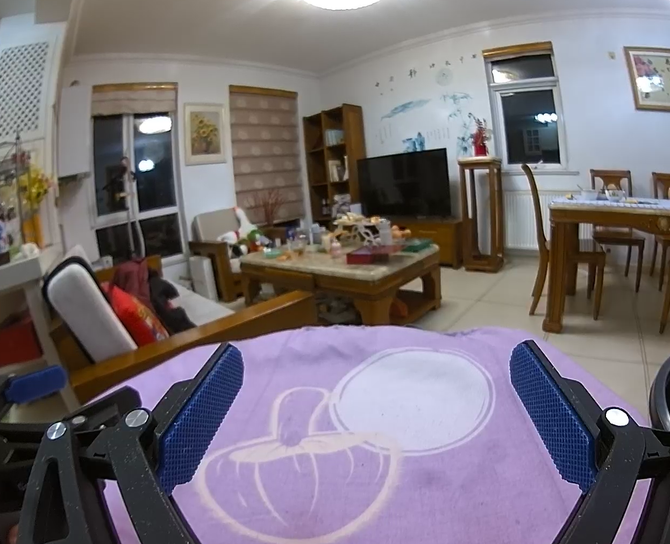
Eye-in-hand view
**Question:** Depth comparison between the surface at (370, 74) and the surface at (615, 85): which is farther?
**Answer:** surface at (370, 74)

**Question:** distance from camera to the surface at (536, 12), in m? Digits only.
**Answer:** 2.12

**Question:** how far the surface at (173, 83) from the surface at (615, 85)
Report lengths in m. Digits only.
**Answer:** 4.54

**Question:** For this image, determine the depth of the surface at (258, 220). Report lengths in m. Digits only.
**Answer:** 3.90

**Question:** Let me know the depth of the surface at (252, 260). Report lengths in m. Digits only.
**Answer:** 2.42

**Question:** Distance between the surface at (536, 12) and the surface at (366, 13) please
Report lengths in m. Digits only.
**Answer:** 1.78

**Question:** How much distance separates the camera from the surface at (366, 13), in m? Digits only.
**Answer:** 2.58

**Question:** Using depth, how far is the surface at (252, 260) from the surface at (258, 220), in m? Digits only.
**Answer:** 1.60

